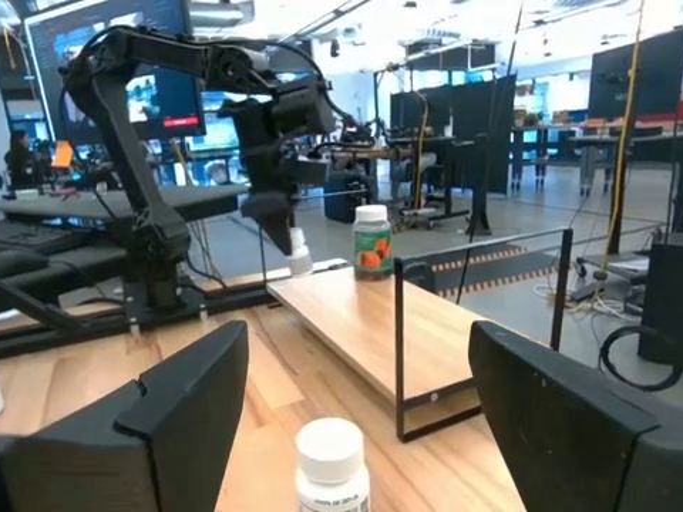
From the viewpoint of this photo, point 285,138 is 61 cm away.
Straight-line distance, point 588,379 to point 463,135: 437 cm.
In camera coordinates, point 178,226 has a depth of 72 cm.
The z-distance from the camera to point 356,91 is 509 cm.
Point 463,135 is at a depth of 418 cm.
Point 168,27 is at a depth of 107 cm.
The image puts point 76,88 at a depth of 65 cm.
